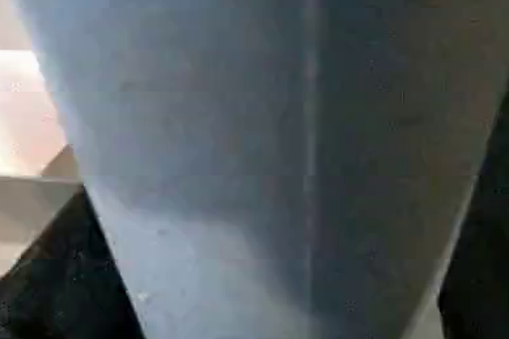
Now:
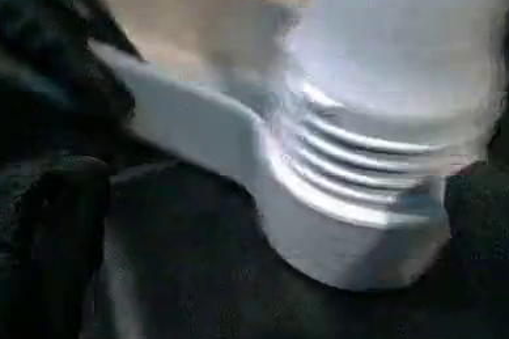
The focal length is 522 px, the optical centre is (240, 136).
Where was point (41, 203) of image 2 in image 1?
on the gripper
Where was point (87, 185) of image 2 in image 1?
on the gripper
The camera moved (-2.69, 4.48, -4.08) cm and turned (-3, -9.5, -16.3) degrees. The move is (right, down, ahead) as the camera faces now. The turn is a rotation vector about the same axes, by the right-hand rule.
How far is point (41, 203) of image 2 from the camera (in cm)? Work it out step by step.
Match in image 1: it moves with the camera, so can't triangulate
Depth by eye ~ 7.9 cm
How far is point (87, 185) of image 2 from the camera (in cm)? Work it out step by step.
Match in image 1: it moves with the camera, so can't triangulate
Depth by eye ~ 8.9 cm
